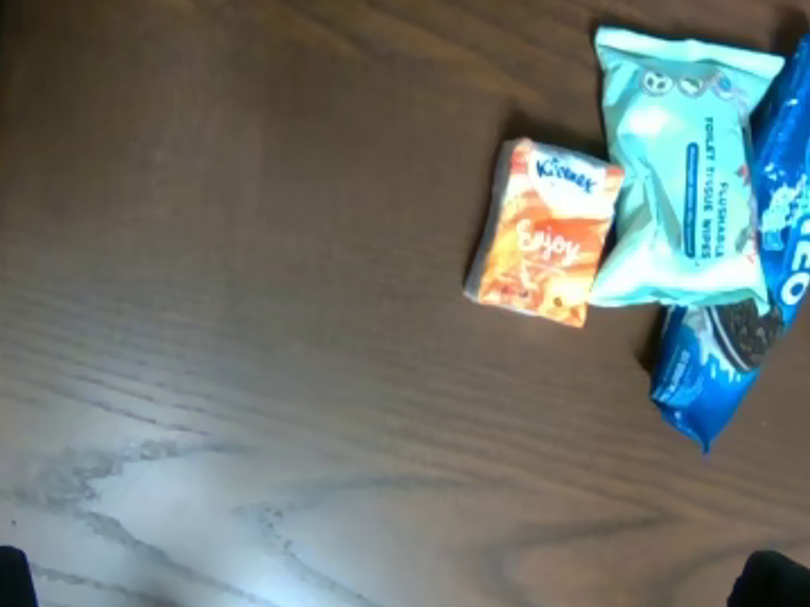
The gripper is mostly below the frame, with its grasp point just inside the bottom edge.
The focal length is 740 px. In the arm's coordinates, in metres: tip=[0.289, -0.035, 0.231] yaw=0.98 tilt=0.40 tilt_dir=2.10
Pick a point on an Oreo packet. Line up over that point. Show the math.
Oreo packet: at (720, 339)
Spot straight below the gripper: (280, 354)
Offset right in the image ≈ 0.197 m
Offset up in the image ≈ 0.009 m
Image right, in the arm's axes = (cos(yaw), sin(yaw)) = (cos(0.98), sin(0.98)) = (0.557, 0.830)
Image up, in the arm's axes = (-sin(yaw), cos(yaw)) = (-0.830, 0.557)
Move = offset right * image right + offset up * image up = 0.197 * (0.557, 0.830) + 0.009 * (-0.830, 0.557) = (0.102, 0.169) m
New position = tip + move = (0.289, -0.035) + (0.102, 0.169) = (0.391, 0.134) m
Length of the move = sqrt(0.102^2 + 0.169^2) = 0.197 m
Lined up before moving (within 0.02 m)? 0.197 >= 0.02, so no
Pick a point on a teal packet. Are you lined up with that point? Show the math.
Teal packet: at (684, 86)
Spot straight below the gripper: (280, 354)
Offset right in the image ≈ 0.168 m
Offset up in the image ≈ 0.119 m
Image right, in the arm's axes = (cos(yaw), sin(yaw)) = (cos(0.98), sin(0.98)) = (0.557, 0.830)
Image up, in the arm's axes = (-sin(yaw), cos(yaw)) = (-0.830, 0.557)
Move = offset right * image right + offset up * image up = 0.168 * (0.557, 0.830) + 0.119 * (-0.830, 0.557) = (-0.005, 0.206) m
New position = tip + move = (0.289, -0.035) + (-0.005, 0.206) = (0.284, 0.171) m
Length of the move = sqrt((-0.005)^2 + 0.206^2) = 0.206 m
Lined up (within 0.02 m)? 0.206 >= 0.02, so no
